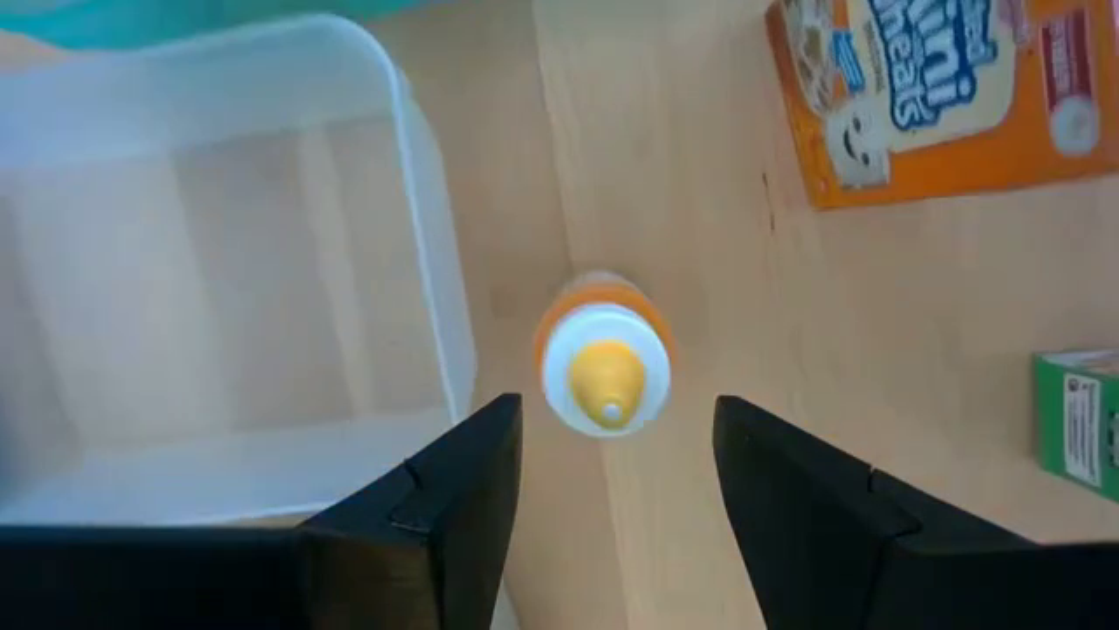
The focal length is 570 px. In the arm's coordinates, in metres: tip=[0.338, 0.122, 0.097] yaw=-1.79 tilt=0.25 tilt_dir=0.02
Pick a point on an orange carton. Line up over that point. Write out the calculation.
Orange carton: pixel (953, 93)
Spot straight below the gripper: (616, 414)
Error right in the picture ≈ 0.070 m
Error up in the picture ≈ 0.065 m
Picture right, in the arm's axes = (cos(yaw), sin(yaw)) = (cos(-1.79), sin(-1.79)) = (-0.217, -0.976)
Picture up, in the arm's axes = (-sin(yaw), cos(yaw)) = (0.976, -0.217)
Move = error right * picture right + error up * picture up = 0.070 * (-0.217, -0.976) + 0.065 * (0.976, -0.217) = (0.048, -0.082) m
Target = tip + move = (0.338, 0.122) + (0.048, -0.082) = (0.386, 0.040) m
Length of the move = sqrt(0.048^2 + (-0.082)^2) = 0.095 m
Already lined up (within 0.02 m)? 0.095 >= 0.02, so no
